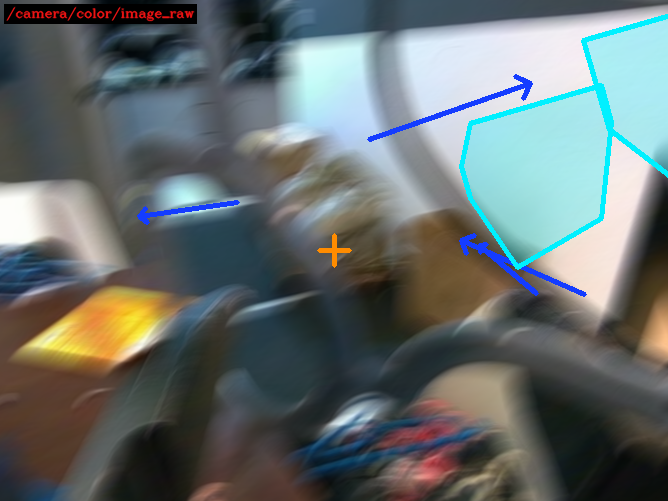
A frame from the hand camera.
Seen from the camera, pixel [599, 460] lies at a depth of 7.0 cm.
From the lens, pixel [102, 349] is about 45.1 cm away.
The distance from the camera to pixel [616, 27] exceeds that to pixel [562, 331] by 87.4 cm.
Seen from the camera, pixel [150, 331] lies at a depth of 47.1 cm.
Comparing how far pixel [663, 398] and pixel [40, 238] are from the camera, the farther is pixel [40, 238].
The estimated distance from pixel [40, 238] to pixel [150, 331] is 52.7 cm.
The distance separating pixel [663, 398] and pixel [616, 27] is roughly 117.1 cm.
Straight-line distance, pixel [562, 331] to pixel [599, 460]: 2.3 cm.
